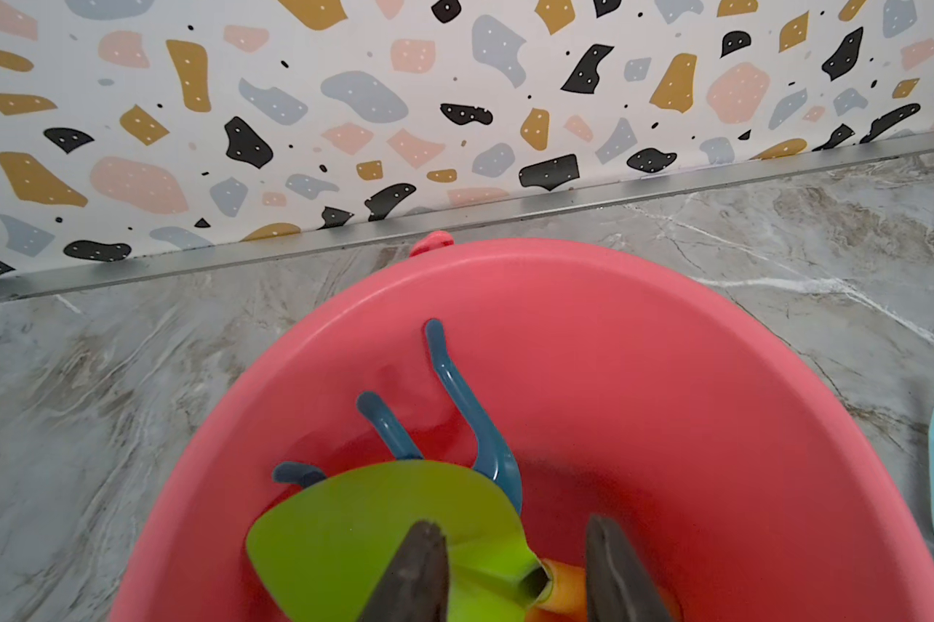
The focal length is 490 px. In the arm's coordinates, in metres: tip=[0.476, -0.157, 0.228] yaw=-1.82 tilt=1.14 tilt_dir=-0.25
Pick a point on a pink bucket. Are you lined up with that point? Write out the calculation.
Pink bucket: pixel (660, 299)
Going straight down, the gripper lands at: (522, 611)
Offset right in the image ≈ 0.050 m
Offset up in the image ≈ 0.080 m
Image right, in the arm's axes = (cos(yaw), sin(yaw)) = (cos(-1.82), sin(-1.82)) = (-0.247, -0.969)
Image up, in the arm's axes = (-sin(yaw), cos(yaw)) = (0.969, -0.247)
Move = offset right * image right + offset up * image up = 0.050 * (-0.247, -0.969) + 0.080 * (0.969, -0.247) = (0.065, -0.068) m
New position = tip + move = (0.476, -0.157) + (0.065, -0.068) = (0.541, -0.225) m
Length of the move = sqrt(0.065^2 + (-0.068)^2) = 0.094 m
Lined up (within 0.02 m)? 0.094 >= 0.02, so no
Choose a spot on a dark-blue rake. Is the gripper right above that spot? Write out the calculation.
Dark-blue rake: pixel (471, 418)
Going straight down, the gripper lands at: (522, 611)
Offset right in the image ≈ -0.021 m
Offset up in the image ≈ 0.061 m
Image right, in the arm's axes = (cos(yaw), sin(yaw)) = (cos(-1.82), sin(-1.82)) = (-0.247, -0.969)
Image up, in the arm's axes = (-sin(yaw), cos(yaw)) = (0.969, -0.247)
Move = offset right * image right + offset up * image up = -0.021 * (-0.247, -0.969) + 0.061 * (0.969, -0.247) = (0.064, 0.005) m
New position = tip + move = (0.476, -0.157) + (0.064, 0.005) = (0.540, -0.152) m
Length of the move = sqrt(0.064^2 + 0.005^2) = 0.064 m
Lined up (within 0.02 m)? 0.064 >= 0.02, so no
